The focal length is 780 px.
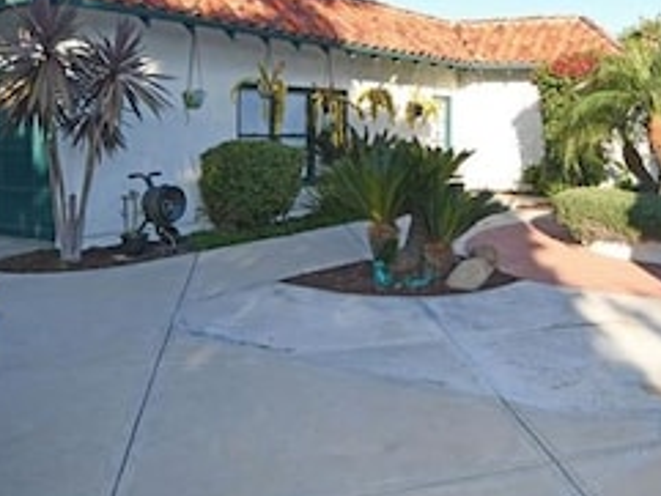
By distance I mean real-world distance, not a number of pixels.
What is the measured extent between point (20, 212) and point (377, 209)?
683 cm

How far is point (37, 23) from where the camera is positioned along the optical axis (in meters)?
10.6

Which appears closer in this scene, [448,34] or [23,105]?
[23,105]

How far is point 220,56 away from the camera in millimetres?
14067

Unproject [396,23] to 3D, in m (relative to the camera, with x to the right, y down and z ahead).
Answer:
(1.64, -5.65, 19.10)

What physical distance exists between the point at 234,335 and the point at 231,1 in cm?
854

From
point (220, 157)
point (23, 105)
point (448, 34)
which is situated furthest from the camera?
point (448, 34)

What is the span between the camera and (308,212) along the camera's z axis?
51.1 ft

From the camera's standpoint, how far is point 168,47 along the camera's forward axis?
43.5 feet

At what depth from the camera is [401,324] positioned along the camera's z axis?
756cm

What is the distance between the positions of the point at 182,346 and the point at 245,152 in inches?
262

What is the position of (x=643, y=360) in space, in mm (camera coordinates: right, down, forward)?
(2488, 898, 6074)

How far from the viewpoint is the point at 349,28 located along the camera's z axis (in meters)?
16.4

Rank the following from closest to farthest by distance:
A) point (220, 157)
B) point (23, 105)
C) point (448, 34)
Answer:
point (23, 105) < point (220, 157) < point (448, 34)

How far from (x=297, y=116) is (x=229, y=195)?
3097 mm

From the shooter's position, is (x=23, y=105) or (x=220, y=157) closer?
(x=23, y=105)

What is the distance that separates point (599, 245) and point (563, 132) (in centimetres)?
283

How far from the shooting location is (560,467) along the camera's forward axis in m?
4.37

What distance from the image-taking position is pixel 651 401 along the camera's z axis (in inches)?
206

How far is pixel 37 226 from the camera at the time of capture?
522 inches

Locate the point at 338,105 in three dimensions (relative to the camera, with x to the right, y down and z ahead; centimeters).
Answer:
(21, -301, 1633)

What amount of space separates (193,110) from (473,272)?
22.2 feet
